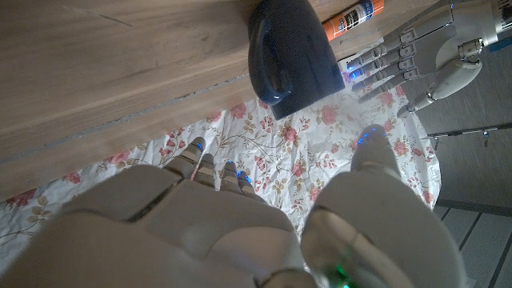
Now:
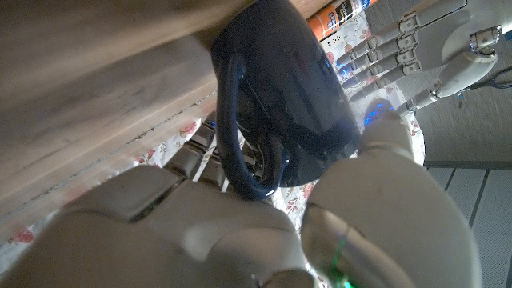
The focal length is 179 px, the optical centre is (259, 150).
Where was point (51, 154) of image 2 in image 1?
[145, 71]
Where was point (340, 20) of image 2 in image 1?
[348, 25]
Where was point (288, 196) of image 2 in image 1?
[294, 195]
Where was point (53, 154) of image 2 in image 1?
[145, 72]
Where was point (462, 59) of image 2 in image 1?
[452, 65]
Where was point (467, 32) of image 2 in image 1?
[455, 44]
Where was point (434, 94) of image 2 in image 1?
[430, 96]
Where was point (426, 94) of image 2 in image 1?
[423, 96]
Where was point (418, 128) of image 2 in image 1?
[433, 155]
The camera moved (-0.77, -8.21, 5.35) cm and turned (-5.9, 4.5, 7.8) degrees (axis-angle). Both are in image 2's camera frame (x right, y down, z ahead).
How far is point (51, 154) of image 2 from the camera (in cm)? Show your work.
In image 1: (145, 71)
Lens distortion: small, but non-square pixels can throw off triangulation
Depth by eye ≈ 12.2 cm
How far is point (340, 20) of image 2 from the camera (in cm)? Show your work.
In image 1: (348, 25)
Lens distortion: small, but non-square pixels can throw off triangulation
Depth by eye ≈ 22.4 cm
